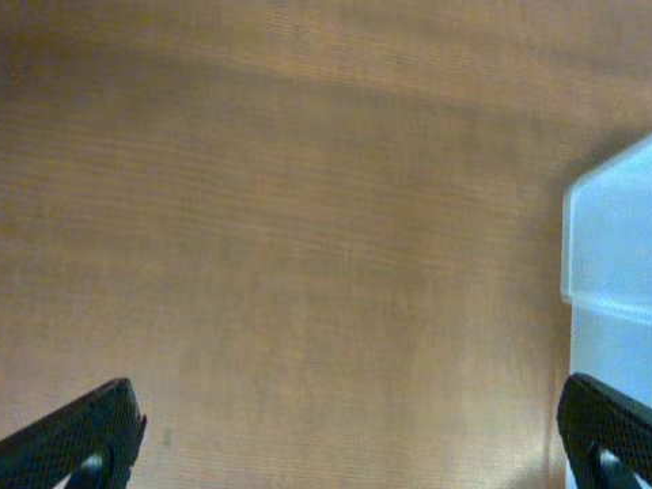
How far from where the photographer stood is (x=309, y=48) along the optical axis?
271 millimetres

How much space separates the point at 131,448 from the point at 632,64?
1.101 ft

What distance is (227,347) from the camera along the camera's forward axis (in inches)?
9.95

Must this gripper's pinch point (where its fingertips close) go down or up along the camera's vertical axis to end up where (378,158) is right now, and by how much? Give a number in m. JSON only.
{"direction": "up", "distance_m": 0.086}

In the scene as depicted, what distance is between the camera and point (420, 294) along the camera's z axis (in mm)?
255

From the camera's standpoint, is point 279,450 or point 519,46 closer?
point 279,450

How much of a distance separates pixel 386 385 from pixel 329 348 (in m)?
0.039

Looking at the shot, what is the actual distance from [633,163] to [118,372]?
0.329 metres

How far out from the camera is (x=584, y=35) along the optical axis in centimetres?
27.2

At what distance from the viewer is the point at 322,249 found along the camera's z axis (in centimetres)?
25.8

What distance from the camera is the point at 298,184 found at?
262 millimetres

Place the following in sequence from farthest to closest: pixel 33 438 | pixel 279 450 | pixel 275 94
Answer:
1. pixel 275 94
2. pixel 279 450
3. pixel 33 438

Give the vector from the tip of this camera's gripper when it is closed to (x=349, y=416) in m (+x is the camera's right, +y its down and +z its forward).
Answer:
(0.008, 0.063, 0.154)

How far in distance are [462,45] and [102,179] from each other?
232 mm

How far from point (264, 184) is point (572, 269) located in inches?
7.52

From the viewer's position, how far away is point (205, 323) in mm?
254

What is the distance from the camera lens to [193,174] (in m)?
0.263

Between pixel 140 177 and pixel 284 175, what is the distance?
0.083 m

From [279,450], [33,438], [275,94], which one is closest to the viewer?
[33,438]

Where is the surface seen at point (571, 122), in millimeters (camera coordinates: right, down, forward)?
(154, -76, 266)

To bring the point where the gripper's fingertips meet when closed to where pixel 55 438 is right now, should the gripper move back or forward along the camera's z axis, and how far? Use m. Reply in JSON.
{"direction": "back", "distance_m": 0.023}

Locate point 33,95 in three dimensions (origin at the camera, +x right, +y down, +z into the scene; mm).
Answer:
(-171, -87, 268)

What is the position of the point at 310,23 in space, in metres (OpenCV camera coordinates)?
(-0.009, -0.136, 0.273)

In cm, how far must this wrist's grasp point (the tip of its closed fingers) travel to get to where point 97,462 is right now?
4.9

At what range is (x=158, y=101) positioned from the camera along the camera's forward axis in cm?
26.8

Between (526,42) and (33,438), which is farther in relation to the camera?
(526,42)
